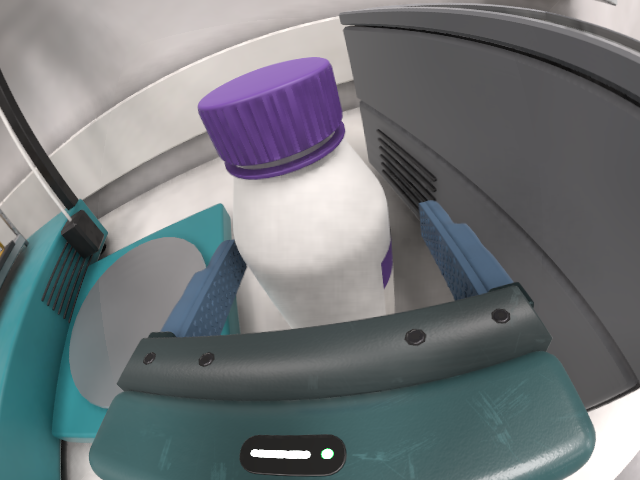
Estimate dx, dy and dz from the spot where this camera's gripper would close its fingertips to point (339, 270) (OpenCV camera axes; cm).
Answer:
(0.3, 1.2, -5.6)

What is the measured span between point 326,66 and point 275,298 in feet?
0.297

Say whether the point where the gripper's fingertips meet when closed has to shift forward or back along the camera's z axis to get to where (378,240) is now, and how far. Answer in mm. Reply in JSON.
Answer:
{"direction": "back", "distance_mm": 50}

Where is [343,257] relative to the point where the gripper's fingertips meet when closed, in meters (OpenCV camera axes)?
(0.004, 0.008, -0.059)

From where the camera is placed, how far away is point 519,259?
0.425 ft

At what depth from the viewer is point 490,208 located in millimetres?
144

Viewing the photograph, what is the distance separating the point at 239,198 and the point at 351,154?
4.1 cm

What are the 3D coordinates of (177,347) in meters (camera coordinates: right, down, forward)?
(-0.040, 0.030, 0.069)

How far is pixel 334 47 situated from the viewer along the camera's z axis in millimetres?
395

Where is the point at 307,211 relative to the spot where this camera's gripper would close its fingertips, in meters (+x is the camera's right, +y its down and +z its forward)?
(-0.008, -0.007, -0.066)

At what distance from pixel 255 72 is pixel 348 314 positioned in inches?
4.06

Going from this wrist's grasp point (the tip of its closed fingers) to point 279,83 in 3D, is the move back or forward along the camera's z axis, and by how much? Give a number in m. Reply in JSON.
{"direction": "back", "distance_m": 0.089}

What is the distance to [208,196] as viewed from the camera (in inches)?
16.41

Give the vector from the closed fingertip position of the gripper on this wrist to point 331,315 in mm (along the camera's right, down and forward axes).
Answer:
(1, 34, -36)

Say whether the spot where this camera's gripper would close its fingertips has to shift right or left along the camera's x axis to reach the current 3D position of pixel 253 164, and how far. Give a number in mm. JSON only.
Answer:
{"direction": "left", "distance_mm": 23}

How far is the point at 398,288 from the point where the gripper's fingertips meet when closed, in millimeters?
111

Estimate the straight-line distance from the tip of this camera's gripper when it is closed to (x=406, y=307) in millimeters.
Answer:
110

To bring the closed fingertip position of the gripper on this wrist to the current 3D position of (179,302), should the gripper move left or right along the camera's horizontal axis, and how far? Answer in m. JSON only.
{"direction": "left", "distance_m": 0.065}

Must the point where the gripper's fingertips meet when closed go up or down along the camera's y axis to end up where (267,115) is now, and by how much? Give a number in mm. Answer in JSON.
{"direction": "up", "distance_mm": 30}

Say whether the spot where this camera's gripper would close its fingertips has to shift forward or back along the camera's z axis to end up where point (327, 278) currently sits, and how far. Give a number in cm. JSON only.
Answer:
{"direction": "back", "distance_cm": 5.5}
